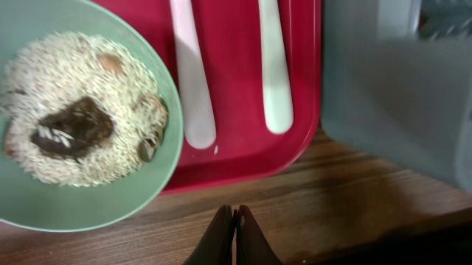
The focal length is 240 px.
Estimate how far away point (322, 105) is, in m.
0.184
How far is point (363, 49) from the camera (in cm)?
13.6
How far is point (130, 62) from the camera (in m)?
0.149
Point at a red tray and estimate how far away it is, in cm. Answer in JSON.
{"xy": [254, 153], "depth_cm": 18.8}
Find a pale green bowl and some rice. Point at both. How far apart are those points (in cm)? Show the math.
Pale green bowl: pixel (45, 207), depth: about 13.6 cm
Rice: pixel (56, 73), depth: about 14.1 cm
Offset in the image plane: about 7.8 cm
Depth offset = 14.1 - 13.6 = 0.5 cm
Straight-line distance = sqrt(offset in the image plane^2 + depth offset^2) = sqrt(7.8^2 + 0.5^2) = 7.8 cm
